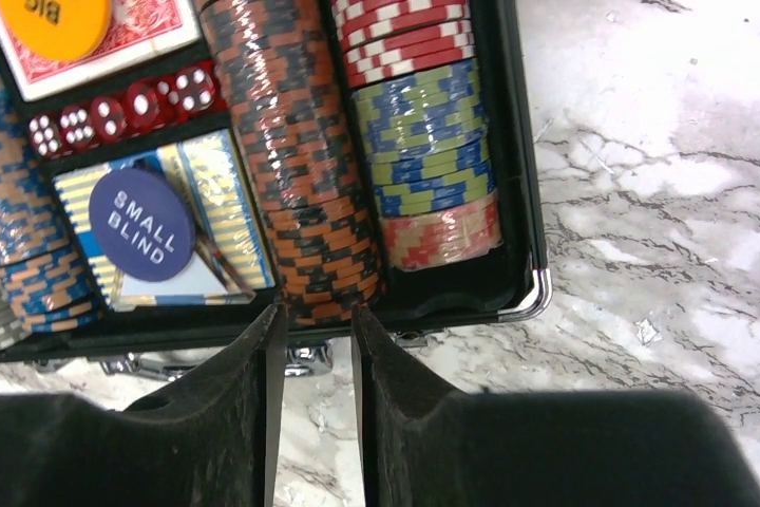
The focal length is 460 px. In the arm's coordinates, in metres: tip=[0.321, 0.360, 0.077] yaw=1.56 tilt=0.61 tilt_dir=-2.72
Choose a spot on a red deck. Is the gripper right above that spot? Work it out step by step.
Red deck: at (151, 36)
Spot straight below the gripper: (332, 298)
Gap right in the image: about -0.074 m
Gap up in the image: about 0.089 m
Image right, in the arm's axes = (cos(yaw), sin(yaw)) = (cos(1.56), sin(1.56)) = (0.011, 1.000)
Image up, in the arm's axes = (-sin(yaw), cos(yaw)) = (-1.000, 0.011)
Move = gap right * image right + gap up * image up = -0.074 * (0.011, 1.000) + 0.089 * (-1.000, 0.011) = (-0.090, -0.073) m
Goal = tip + move = (0.321, 0.360) + (-0.090, -0.073) = (0.231, 0.287) m
Length of the move = sqrt((-0.090)^2 + (-0.073)^2) = 0.116 m
Lined up (within 0.02 m)? 0.116 >= 0.02, so no
